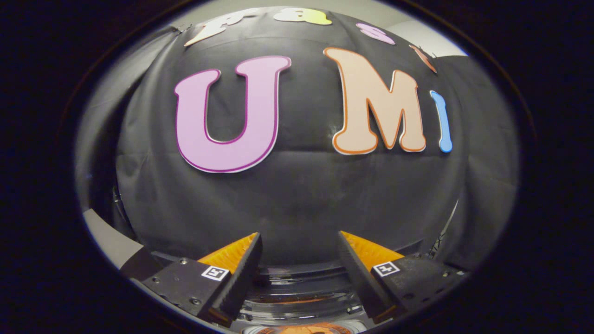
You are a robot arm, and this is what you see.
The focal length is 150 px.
Question: How far is the black cloth wall at (x=297, y=195) to the surface at (x=299, y=179)? (in meters) Round it. Just the number.
Answer: 0.04

Question: What's the camera depth reading for the surface at (x=299, y=179)? (in meters) Round it. Just the number.
Answer: 0.31

Question: So how far away from us is the black cloth wall at (x=297, y=195) in this picture? (in meters) Round it. Just the number.
Answer: 0.32

Question: For the log: distance between the surface at (x=344, y=229) and the surface at (x=264, y=188)? (in meters) Round it. Just the number.
Answer: 0.23

Question: From the camera, how far is the surface at (x=264, y=188)? (in meters) Round it. Just the number.
Answer: 0.31

Question: How far away does the surface at (x=344, y=229) sit from the point where this was shot? (in meters) Round it. Just the number.
Answer: 0.35

